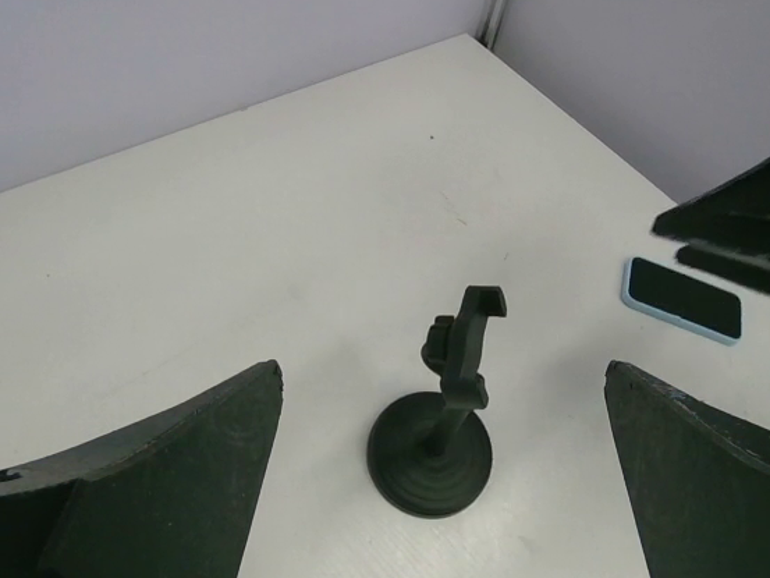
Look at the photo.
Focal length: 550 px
(1) What would a ruler say the phone at pixel (x=676, y=298) is, lengthwise?
(A) 29 centimeters
(B) 55 centimeters
(C) 15 centimeters
Solution: (C) 15 centimeters
(2) The phone at pixel (x=676, y=298) — depth?
(A) 65 centimeters
(B) 30 centimeters
(C) 14 centimeters
Solution: (A) 65 centimeters
